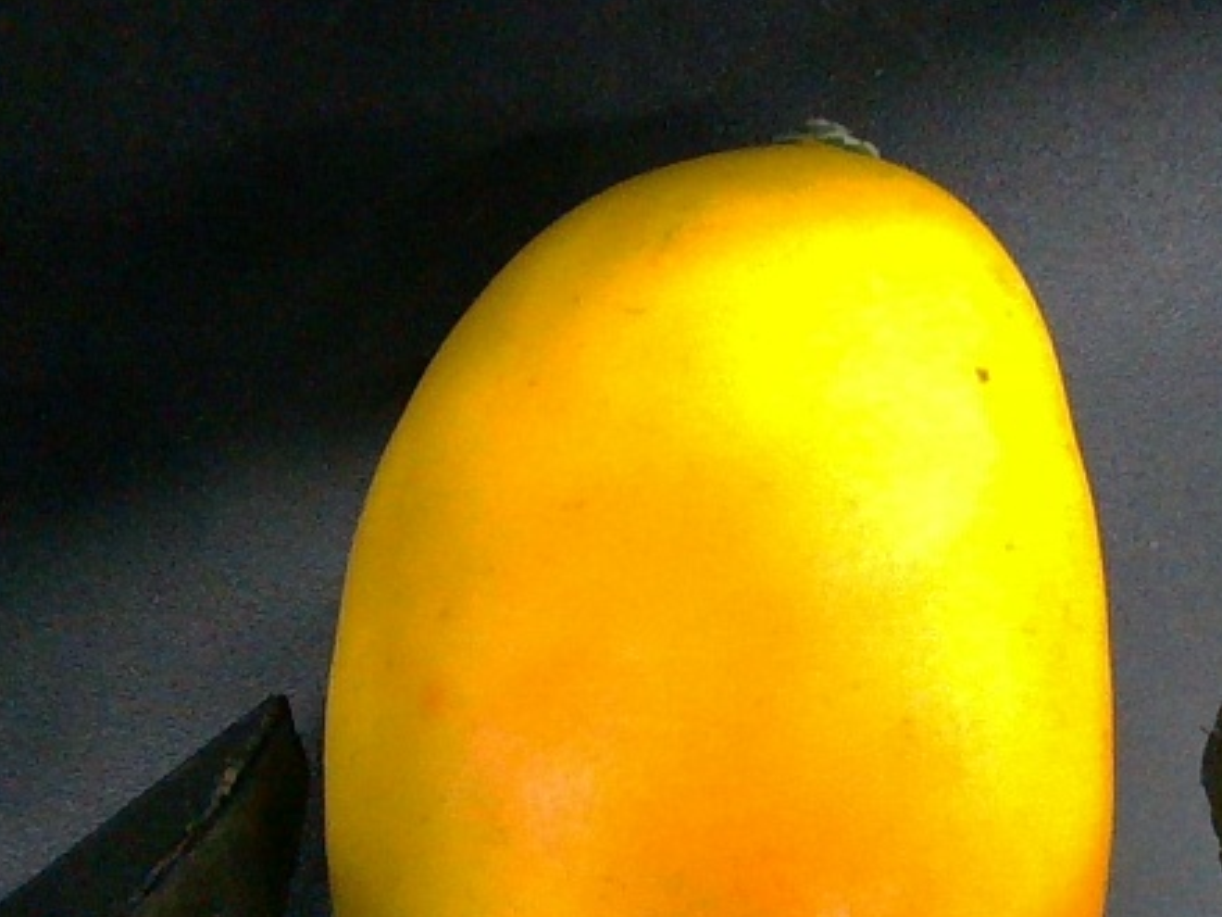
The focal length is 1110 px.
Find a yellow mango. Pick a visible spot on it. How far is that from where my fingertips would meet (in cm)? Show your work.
Where the fingertips would meet: pixel (726, 726), depth ≈ 10.0 cm
Yellow mango: pixel (723, 715), depth ≈ 6.8 cm
Ahead = object depth − fingertip depth = 6.8 − 10.0 = -3.2 cm
Right of the fingertips ≈ -0.3 cm
Down from the fingertips ≈ -0.8 cm
Distance = √(ahead² + right² + down²) = √((-3.2)² + (-0.3)² + (-0.8)²) = 3.3 cm
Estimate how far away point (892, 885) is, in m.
0.068
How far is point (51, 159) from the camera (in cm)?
11.2
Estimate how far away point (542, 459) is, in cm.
7.2
